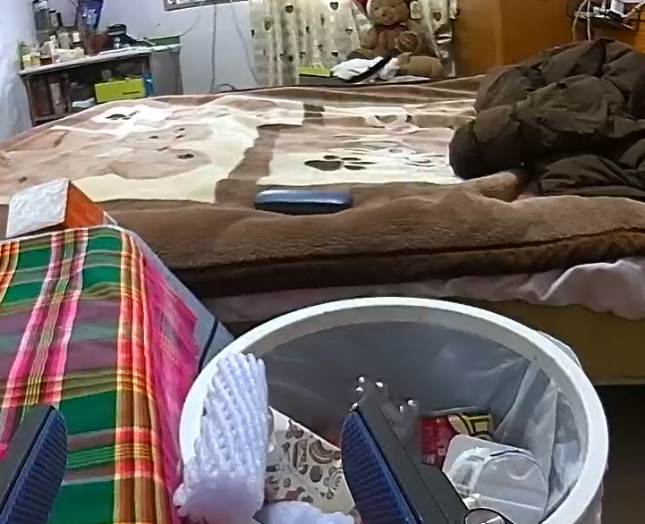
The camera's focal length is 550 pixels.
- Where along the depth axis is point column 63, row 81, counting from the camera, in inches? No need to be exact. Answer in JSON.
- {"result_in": 96}
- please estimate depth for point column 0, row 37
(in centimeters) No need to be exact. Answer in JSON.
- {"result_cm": 211}
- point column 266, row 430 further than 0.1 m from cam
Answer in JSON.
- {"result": true}
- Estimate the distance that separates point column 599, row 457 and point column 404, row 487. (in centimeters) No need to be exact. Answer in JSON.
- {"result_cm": 21}
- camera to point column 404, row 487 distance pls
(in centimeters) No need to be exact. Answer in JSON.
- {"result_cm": 9}
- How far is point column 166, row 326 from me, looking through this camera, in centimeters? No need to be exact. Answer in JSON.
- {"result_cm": 50}
